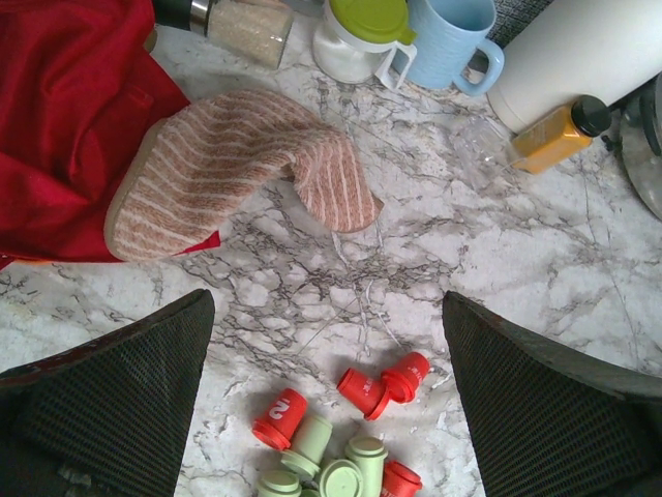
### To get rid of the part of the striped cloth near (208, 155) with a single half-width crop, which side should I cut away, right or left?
left

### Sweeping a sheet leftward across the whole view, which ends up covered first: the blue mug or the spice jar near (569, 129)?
the spice jar

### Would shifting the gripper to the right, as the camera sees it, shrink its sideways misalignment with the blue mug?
yes

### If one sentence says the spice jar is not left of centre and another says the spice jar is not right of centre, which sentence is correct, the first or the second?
the first

